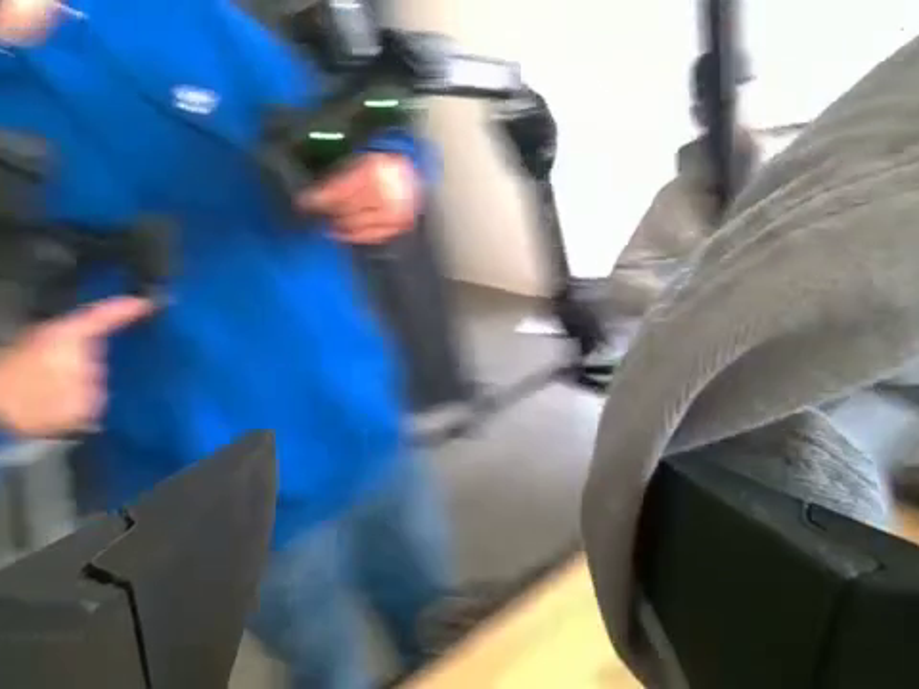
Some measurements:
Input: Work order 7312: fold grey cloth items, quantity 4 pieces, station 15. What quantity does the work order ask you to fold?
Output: The work order asks for 4 pieces.
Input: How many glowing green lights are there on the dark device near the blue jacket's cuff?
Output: There are two glowing green lights.
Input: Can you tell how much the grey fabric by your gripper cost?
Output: No, I can't tell its price from a photo.
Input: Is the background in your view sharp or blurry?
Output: The background is blurry, as if from motion.
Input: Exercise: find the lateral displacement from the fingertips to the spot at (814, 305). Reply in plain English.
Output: Probably 4.6 centimeters right.
